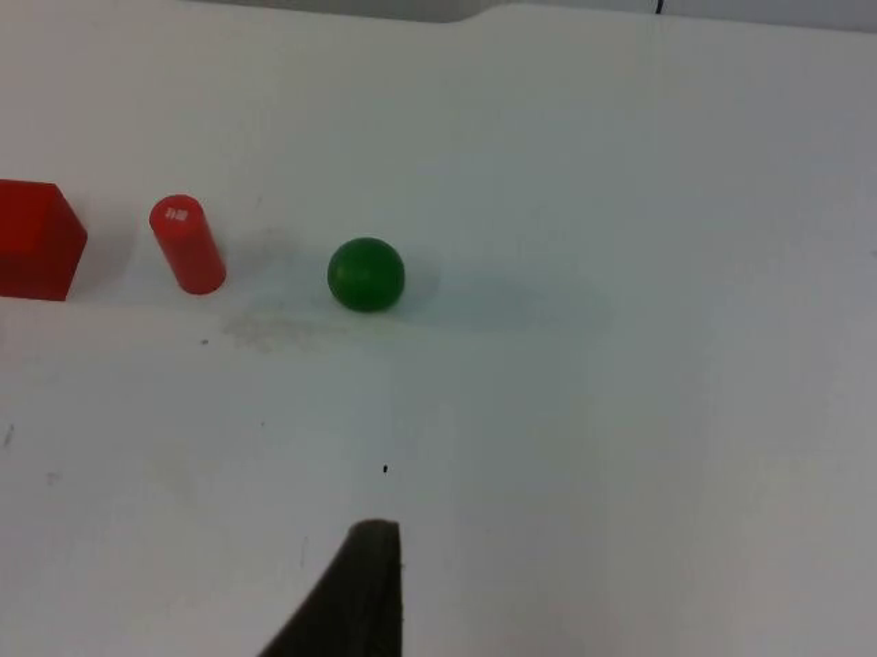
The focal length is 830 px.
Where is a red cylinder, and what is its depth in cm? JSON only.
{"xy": [187, 245], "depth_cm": 45.3}
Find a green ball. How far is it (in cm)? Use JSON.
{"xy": [366, 273], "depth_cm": 46.3}
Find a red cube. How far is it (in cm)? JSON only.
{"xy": [34, 242], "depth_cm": 45.4}
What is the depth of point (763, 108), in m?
0.57
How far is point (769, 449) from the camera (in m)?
0.45
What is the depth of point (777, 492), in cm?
44.1
